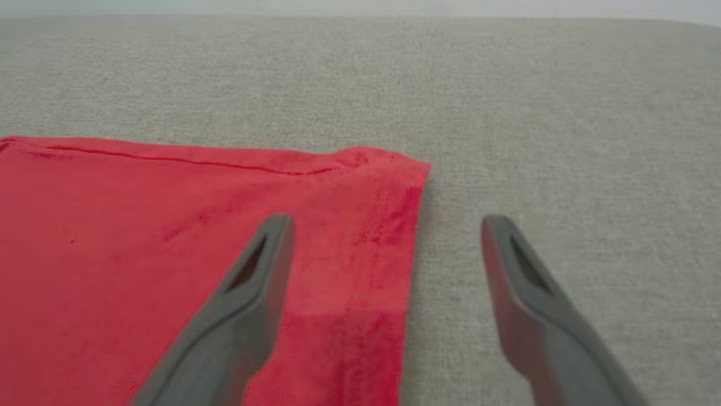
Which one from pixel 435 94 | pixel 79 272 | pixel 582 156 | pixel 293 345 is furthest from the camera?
pixel 435 94

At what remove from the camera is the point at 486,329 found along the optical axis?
0.162 metres

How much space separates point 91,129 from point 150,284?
0.116m

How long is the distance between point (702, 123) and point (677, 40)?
4.25 inches

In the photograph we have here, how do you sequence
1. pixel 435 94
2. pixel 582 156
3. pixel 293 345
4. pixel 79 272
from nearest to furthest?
pixel 293 345 < pixel 79 272 < pixel 582 156 < pixel 435 94

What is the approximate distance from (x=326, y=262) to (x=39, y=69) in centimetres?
25.7

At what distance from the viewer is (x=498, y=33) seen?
1.066 feet

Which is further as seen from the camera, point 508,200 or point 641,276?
point 508,200

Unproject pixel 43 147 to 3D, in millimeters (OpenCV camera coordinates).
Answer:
(-156, -27, 237)

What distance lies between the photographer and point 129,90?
0.912ft

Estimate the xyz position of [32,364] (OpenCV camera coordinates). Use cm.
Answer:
(-10.8, 5.3, 15.9)

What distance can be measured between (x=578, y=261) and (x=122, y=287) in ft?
0.566

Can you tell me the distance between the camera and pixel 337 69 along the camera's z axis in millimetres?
287

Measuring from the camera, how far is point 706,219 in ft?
0.636

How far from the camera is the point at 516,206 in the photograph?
20.0cm

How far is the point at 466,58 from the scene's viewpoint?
29.3 cm

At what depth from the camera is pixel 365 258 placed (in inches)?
6.96

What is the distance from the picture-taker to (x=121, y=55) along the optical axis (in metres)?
0.315

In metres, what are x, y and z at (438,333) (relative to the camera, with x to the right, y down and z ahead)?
(0.027, 0.045, 0.162)

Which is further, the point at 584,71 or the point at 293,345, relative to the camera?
the point at 584,71

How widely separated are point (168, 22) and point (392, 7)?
0.244m

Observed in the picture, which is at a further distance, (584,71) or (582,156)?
(584,71)

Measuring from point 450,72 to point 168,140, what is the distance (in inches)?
6.34
